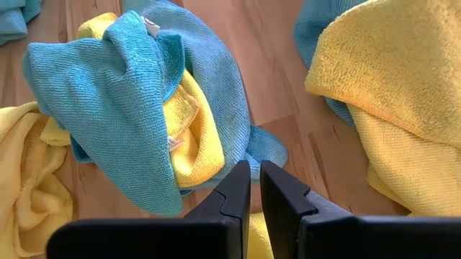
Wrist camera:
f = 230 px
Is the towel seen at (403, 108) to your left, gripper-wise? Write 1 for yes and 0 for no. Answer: 0
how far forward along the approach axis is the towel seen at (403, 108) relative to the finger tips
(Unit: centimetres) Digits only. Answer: 6.6
